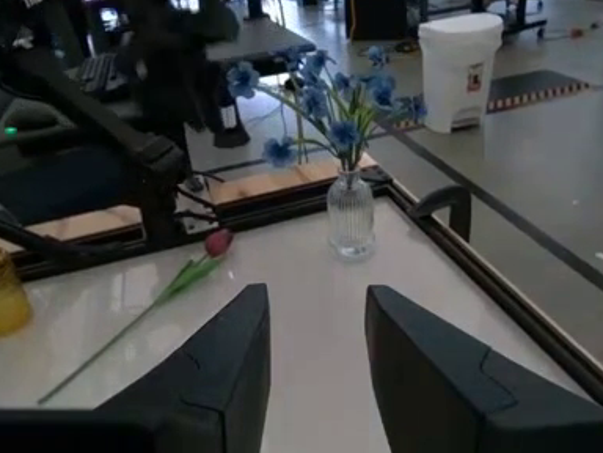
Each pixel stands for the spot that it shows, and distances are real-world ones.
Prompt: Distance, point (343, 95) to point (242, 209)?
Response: 319 mm

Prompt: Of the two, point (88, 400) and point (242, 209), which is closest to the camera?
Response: Point (88, 400)

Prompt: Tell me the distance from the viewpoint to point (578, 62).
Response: 4028 mm

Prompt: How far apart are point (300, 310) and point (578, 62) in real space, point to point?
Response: 4240 mm

